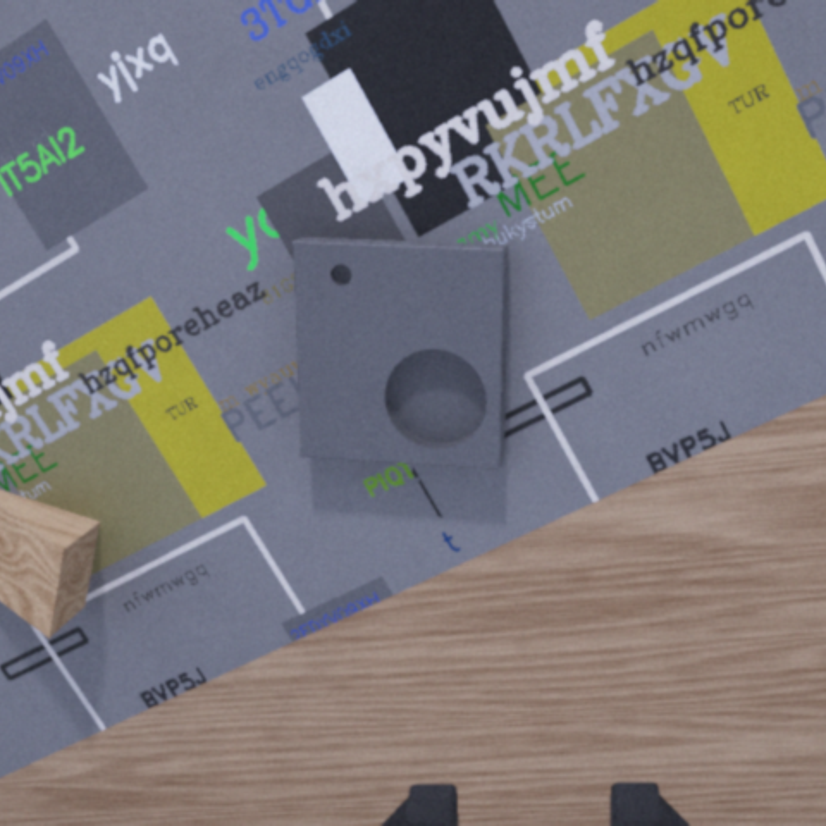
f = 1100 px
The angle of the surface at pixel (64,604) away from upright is 0 degrees.
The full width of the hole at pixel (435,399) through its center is 41 millimetres.
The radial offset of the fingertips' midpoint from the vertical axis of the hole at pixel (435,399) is 70 millimetres.
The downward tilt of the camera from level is 69 degrees.
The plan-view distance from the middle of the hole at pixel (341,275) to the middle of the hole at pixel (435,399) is 61 millimetres.
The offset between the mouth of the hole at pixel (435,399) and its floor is 9 millimetres.
